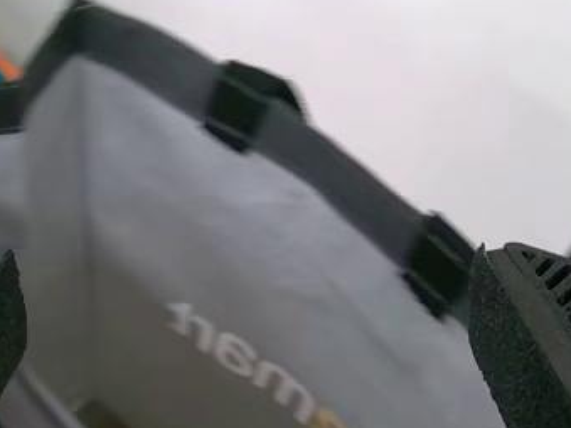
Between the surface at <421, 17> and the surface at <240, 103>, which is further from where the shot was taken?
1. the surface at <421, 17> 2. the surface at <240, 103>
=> 1. the surface at <421, 17>
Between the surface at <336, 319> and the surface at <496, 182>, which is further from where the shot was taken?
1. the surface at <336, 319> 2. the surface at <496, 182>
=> 2. the surface at <496, 182>
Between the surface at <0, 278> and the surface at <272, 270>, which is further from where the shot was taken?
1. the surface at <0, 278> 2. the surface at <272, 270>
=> 2. the surface at <272, 270>
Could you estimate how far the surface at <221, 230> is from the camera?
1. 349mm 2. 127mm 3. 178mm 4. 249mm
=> 1. 349mm
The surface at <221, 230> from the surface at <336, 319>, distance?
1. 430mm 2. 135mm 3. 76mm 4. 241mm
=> 3. 76mm
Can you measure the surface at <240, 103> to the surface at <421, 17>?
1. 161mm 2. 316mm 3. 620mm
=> 2. 316mm
